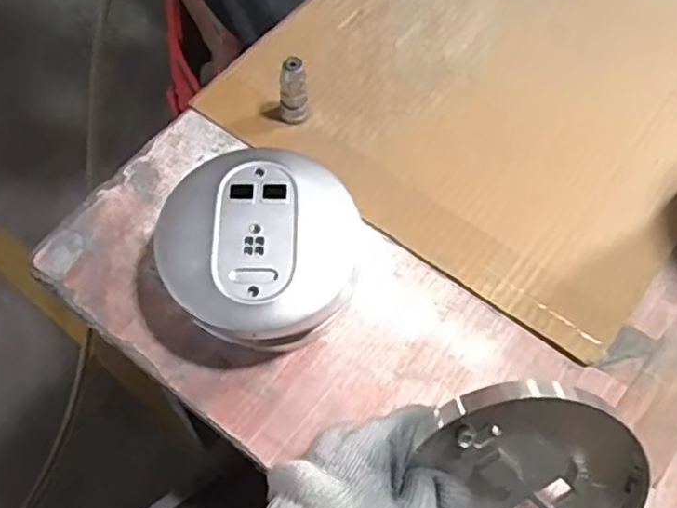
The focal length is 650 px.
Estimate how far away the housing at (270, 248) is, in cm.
45.9
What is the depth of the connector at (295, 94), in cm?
52.9
